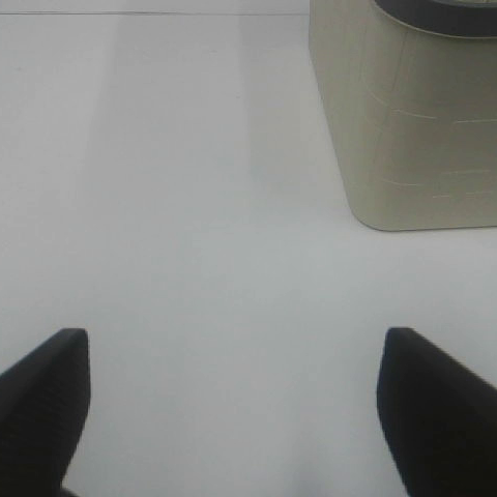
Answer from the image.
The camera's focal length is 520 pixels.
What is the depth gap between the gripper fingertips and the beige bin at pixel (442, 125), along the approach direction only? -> Close to 24.3 centimeters.
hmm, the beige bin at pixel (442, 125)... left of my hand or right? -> That's right.
